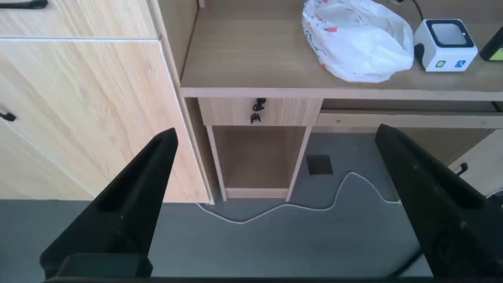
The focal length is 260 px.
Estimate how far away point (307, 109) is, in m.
0.635
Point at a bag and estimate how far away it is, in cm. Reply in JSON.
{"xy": [358, 34], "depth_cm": 52.4}
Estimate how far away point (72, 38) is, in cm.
46.7
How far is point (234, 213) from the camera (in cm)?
110.5
